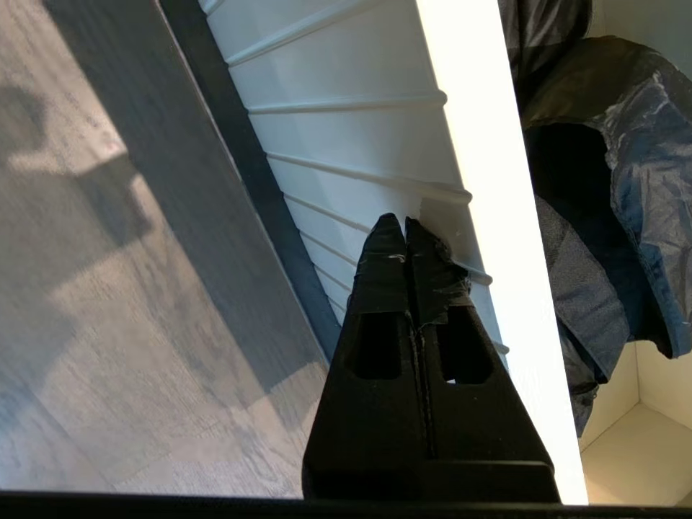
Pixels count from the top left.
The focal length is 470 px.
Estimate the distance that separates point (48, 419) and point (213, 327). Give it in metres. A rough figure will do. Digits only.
0.18
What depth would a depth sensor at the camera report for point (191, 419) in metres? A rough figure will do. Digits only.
0.53
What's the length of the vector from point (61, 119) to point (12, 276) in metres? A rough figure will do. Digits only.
0.15
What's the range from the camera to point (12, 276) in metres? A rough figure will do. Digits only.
0.42
